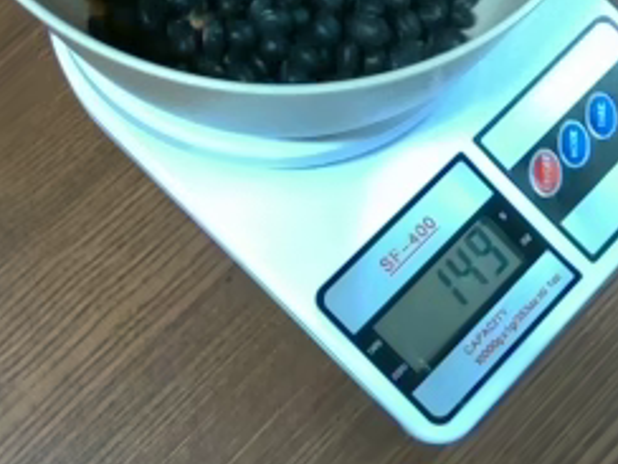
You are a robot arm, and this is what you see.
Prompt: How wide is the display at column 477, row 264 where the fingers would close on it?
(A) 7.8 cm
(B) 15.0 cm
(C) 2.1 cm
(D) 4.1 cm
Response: (C)

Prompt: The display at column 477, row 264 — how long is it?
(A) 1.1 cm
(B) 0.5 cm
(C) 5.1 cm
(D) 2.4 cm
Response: (C)

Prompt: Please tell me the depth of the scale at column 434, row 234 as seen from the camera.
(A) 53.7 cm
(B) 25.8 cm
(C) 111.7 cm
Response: (B)

